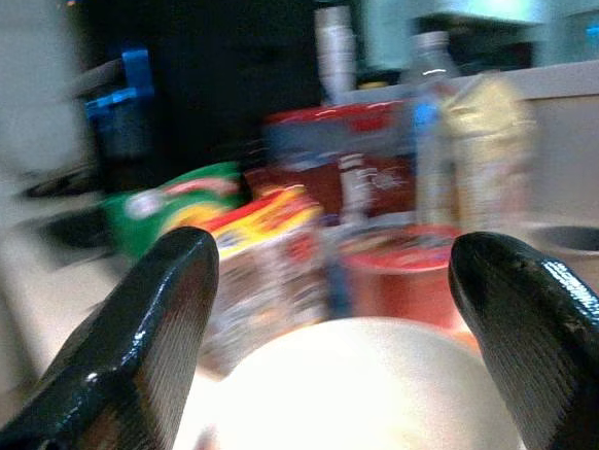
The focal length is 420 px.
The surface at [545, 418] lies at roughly 6.8 centimetres from the camera.
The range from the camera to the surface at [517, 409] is 7.6 centimetres.
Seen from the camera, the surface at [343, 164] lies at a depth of 48.8 centimetres.
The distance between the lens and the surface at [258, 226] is 32.5 centimetres.
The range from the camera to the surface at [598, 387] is 5.7 centimetres.
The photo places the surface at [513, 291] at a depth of 7.4 centimetres.
